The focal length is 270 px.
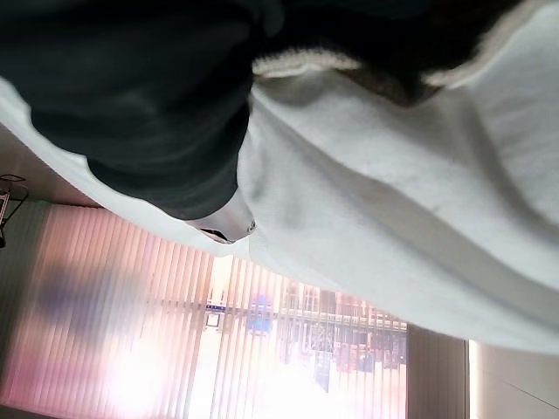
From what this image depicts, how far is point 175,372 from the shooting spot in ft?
5.965

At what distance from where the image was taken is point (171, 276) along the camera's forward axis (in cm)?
198.7

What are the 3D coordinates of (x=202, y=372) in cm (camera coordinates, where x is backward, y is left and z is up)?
(-179.6, 41.7, -97.4)

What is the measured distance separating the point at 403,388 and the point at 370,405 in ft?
0.726

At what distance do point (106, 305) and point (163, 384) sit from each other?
68.5 centimetres

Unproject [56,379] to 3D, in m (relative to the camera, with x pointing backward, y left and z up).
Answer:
(-1.892, 1.449, -1.082)

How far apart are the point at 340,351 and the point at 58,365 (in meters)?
1.935

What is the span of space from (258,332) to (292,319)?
236mm

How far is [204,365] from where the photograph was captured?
1.804m

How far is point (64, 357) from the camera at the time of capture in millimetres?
1926

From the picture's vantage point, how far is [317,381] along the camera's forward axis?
5.618ft

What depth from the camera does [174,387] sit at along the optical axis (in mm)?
1796

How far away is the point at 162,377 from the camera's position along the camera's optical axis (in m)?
1.820

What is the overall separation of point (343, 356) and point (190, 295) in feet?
3.564

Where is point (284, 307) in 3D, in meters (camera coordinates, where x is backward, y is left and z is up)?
(-1.842, -0.120, -0.570)

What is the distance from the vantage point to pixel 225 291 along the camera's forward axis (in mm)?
1912

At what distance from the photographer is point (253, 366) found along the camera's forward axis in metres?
1.772

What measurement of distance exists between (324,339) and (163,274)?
1.198m
